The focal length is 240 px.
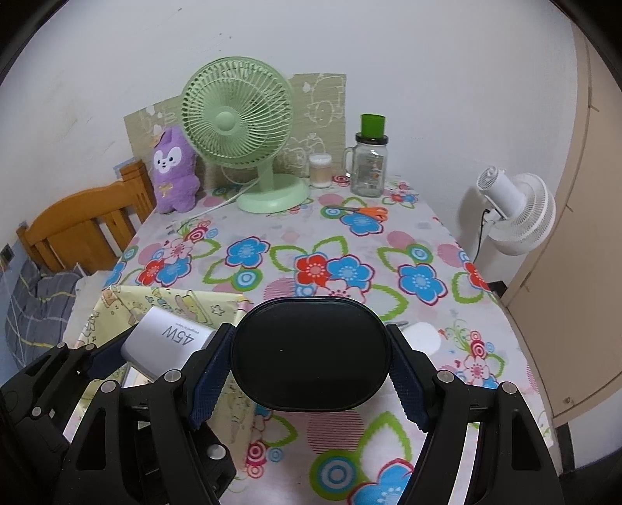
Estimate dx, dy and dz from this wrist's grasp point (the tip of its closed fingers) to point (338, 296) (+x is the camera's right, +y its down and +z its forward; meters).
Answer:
(0.039, 0.005, 0.195)

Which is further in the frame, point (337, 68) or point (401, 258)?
point (337, 68)

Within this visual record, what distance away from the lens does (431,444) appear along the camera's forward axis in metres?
0.044

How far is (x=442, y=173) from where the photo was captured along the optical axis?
24.82 inches

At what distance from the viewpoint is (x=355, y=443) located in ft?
0.611

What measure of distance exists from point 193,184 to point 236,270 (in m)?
0.294

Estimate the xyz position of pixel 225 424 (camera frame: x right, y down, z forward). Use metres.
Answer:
(-0.060, 0.113, 0.136)

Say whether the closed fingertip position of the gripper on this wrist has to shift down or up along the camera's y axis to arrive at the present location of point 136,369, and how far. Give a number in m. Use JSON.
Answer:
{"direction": "down", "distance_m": 0.025}

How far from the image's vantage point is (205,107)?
0.989 feet

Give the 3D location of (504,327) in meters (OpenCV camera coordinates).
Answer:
(0.289, 0.091, 0.258)

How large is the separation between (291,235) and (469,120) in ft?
2.108

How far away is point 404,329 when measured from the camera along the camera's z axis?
27.8cm

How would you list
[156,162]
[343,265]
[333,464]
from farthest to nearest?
[156,162] > [343,265] > [333,464]

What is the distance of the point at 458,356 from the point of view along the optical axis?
0.792ft

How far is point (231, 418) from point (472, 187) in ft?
2.963

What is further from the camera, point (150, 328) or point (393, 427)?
point (393, 427)

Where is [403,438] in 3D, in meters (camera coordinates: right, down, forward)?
(0.096, 0.176, 0.183)

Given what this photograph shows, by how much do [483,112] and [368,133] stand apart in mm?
457

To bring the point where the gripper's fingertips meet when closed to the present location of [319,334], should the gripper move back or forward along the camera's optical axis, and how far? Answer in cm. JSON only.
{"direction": "back", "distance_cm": 2.4}

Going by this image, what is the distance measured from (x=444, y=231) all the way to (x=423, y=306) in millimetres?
209

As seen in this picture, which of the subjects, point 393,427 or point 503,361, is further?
point 503,361

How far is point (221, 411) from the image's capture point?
0.136 m

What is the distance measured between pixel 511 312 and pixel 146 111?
184.9cm

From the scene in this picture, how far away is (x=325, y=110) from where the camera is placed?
50.0 cm

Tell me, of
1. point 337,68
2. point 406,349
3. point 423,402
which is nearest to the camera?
point 423,402

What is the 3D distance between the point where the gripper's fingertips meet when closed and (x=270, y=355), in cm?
3.3

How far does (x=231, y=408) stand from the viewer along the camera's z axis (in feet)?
0.484
